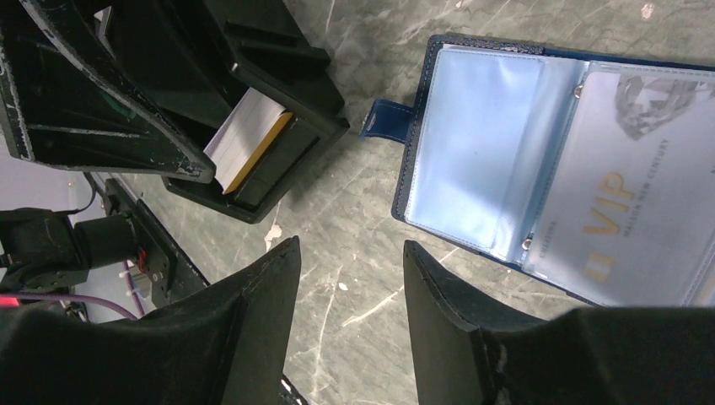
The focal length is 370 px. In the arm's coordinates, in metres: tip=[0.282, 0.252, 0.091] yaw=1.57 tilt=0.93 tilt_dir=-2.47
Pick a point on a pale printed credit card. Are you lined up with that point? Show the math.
Pale printed credit card: pixel (621, 245)
Spot straight below the gripper: (432, 217)
Offset right in the image ≈ 0.086 m
Offset up in the image ≈ 0.001 m
Image right, in the arm's axes = (cos(yaw), sin(yaw)) = (cos(1.57), sin(1.57)) = (0.001, 1.000)
Image up, in the arm's axes = (-sin(yaw), cos(yaw)) = (-1.000, 0.001)
Move = offset right × image right + offset up × image up = 0.086 × (0.001, 1.000) + 0.001 × (-1.000, 0.001) = (-0.001, 0.086) m
New position = tip + move = (0.282, 0.252) + (-0.001, 0.086) = (0.281, 0.338) m
Length of the move = √((-0.001)² + 0.086²) = 0.086 m
Lined up (within 0.02 m)? 0.086 ≥ 0.02, so no
